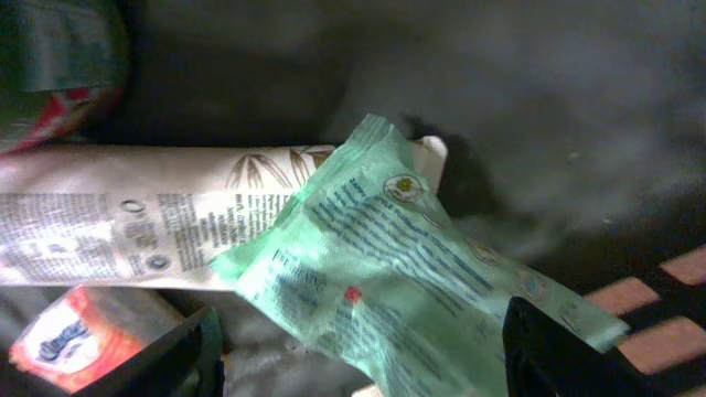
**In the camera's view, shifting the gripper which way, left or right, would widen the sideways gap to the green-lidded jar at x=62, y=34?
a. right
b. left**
a

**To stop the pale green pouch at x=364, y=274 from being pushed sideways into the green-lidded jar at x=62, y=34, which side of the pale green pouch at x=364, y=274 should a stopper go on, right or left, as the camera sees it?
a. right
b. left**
b

